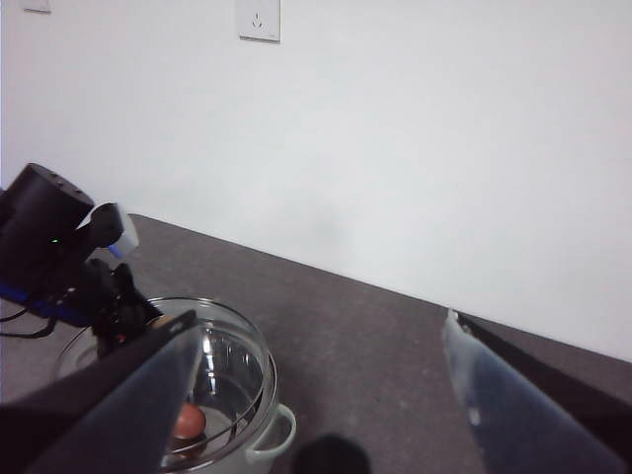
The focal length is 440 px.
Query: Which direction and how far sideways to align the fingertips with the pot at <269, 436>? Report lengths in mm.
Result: About 61 millimetres left.
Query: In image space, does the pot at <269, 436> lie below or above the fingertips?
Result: In the image, the pot at <269, 436> is below the fingertips.
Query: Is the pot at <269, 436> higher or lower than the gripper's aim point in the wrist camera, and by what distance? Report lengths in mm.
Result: Roughly 324 millimetres down.
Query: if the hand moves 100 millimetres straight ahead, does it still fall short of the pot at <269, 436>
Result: yes
